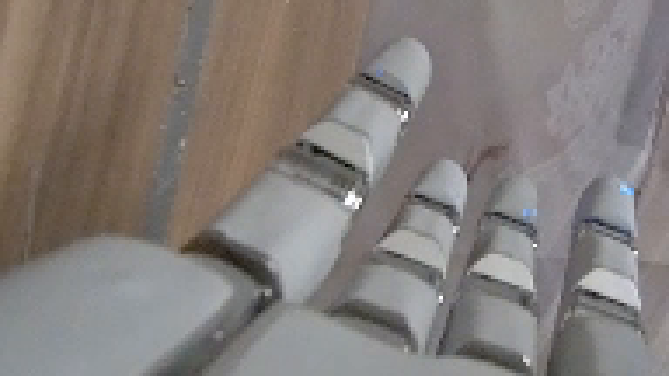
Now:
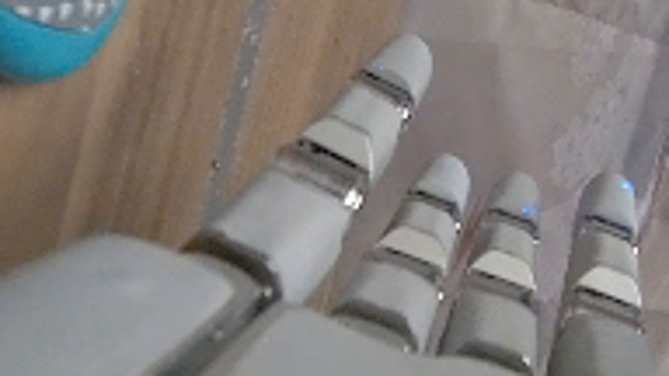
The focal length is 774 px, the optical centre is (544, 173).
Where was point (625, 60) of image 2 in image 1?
[620, 2]
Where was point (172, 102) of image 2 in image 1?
out of view
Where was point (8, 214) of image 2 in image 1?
out of view
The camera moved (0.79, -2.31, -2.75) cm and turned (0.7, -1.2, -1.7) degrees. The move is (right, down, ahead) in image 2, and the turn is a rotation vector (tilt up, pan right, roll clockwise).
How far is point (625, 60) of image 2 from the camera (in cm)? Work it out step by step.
Same point in image 1: (620, 2)
Lens distortion: small, but non-square pixels can throw off triangulation
Depth by eye: about 52.4 cm
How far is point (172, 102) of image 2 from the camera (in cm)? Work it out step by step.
Same point in image 1: out of view, so can't triangulate
Depth by eye: about 21.9 cm
